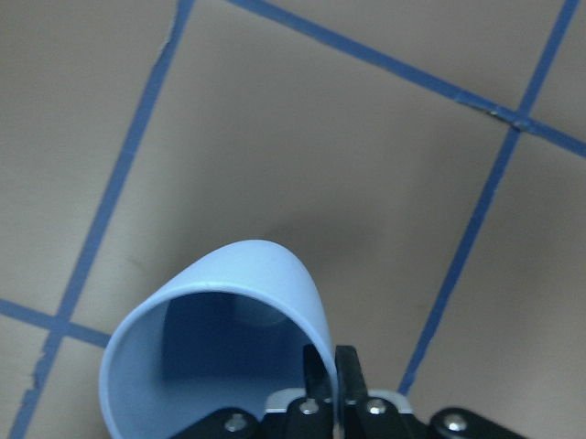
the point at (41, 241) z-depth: 0.27 meters
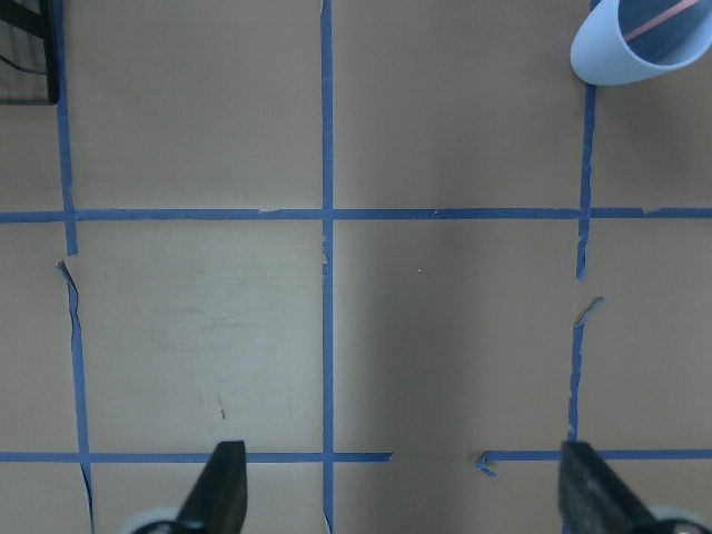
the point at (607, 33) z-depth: 0.38 meters
